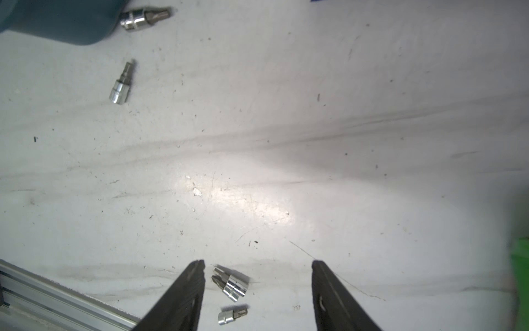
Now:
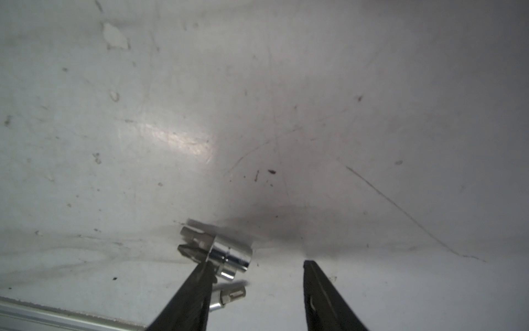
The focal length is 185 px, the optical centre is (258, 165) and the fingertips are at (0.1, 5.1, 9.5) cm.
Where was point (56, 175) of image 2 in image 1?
[162, 239]
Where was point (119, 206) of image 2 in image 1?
[186, 255]
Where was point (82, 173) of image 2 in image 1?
[173, 238]
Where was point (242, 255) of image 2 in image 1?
[242, 285]
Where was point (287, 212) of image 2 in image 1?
[265, 262]
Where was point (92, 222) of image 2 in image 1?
[172, 263]
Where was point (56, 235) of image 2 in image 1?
[153, 268]
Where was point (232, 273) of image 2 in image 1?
[237, 296]
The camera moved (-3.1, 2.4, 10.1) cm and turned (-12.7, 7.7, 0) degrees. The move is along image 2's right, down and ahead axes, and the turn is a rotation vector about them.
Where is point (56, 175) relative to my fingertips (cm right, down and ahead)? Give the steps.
Same point in image 1: (162, 239)
Lens distortion: small
With the camera's turn undone = (162, 239) rotated by (12.7, -7.7, 0) degrees = (135, 199)
Shift in x = 135 - 56 = 79 px
Pixels from centre = 135 - 258 = -123 px
Depth = (focal length * move right - pixels from centre * move ahead) / shift = (185 * (-3.1) - (-123) * 10.1) / 79 = (-573.5 - (-1242.3)) / 79 = 668.8 / 79 = 8.5 cm
Right of the camera = (x - centre x) * depth / focal length = (56 - 258) * 8.5 / 185 = -9.3 cm
Down from the camera = (y - centre y) * depth / focal length = (175 - 165) * 8.5 / 185 = 0.5 cm
Offset = (right, down, depth) - fingertips = (-9.3, 0.5, 8.5) - (0.1, 5.1, 9.5) = (-9.4, -4.6, -1.0) cm
Between the fingers? no
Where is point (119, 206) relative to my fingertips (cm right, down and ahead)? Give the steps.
Same point in image 1: (186, 255)
Lens distortion: small
With the camera's turn undone = (186, 255) rotated by (12.7, -7.7, 0) degrees = (163, 212)
Shift in x = 163 - 119 = 44 px
Pixels from centre = 163 - 258 = -95 px
Depth = (focal length * move right - pixels from centre * move ahead) / shift = (185 * (-3.1) - (-95) * 10.1) / 44 = (-573.5 - (-959.5)) / 44 = 386 / 44 = 8.8 cm
Right of the camera = (x - centre x) * depth / focal length = (119 - 258) * 8.8 / 185 = -6.6 cm
Down from the camera = (y - centre y) * depth / focal length = (206 - 165) * 8.8 / 185 = 2.0 cm
Offset = (right, down, depth) - fingertips = (-6.6, 2.0, 8.8) - (0.1, 5.1, 9.5) = (-6.7, -3.1, -0.7) cm
Between the fingers? no
